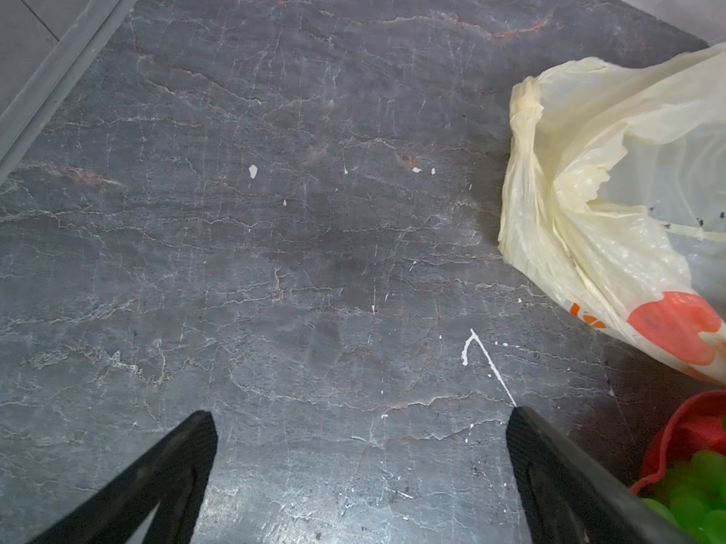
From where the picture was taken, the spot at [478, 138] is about 10.3 inches away.
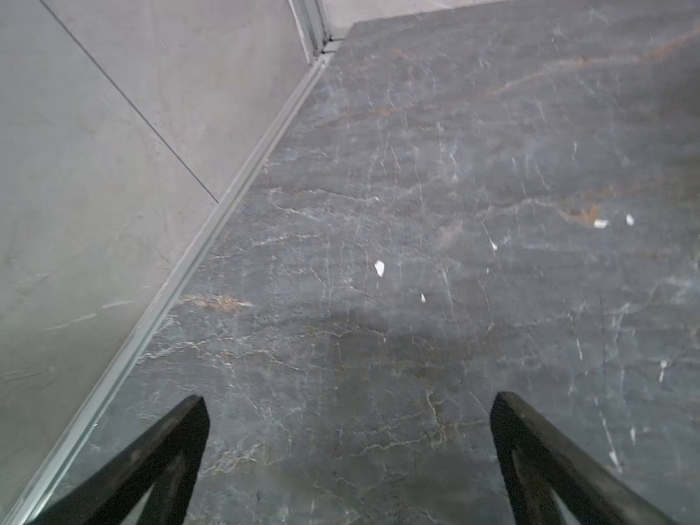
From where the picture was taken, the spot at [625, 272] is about 6.1 inches away.
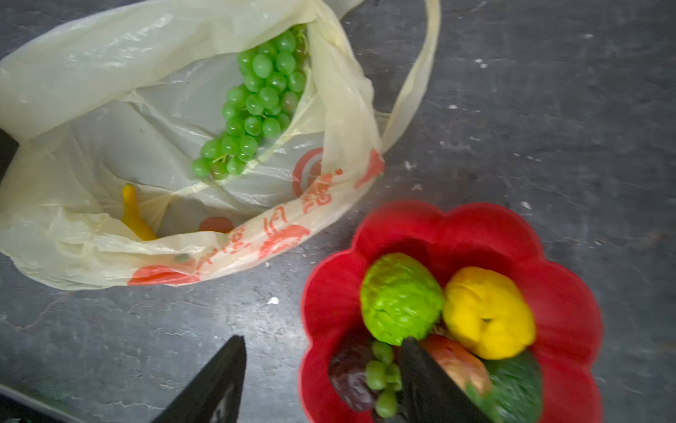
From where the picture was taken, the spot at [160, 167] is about 11.3 inches away.
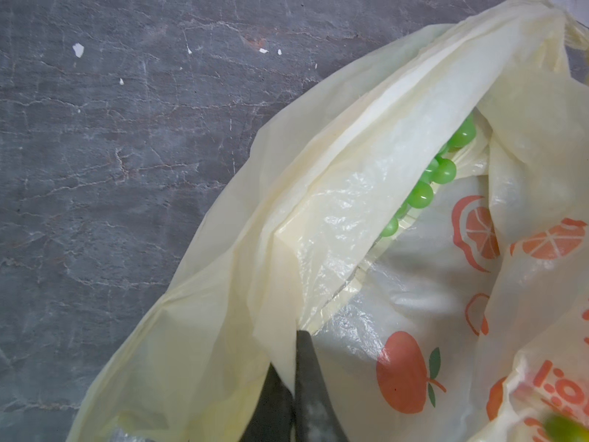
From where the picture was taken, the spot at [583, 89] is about 6.3 inches away.
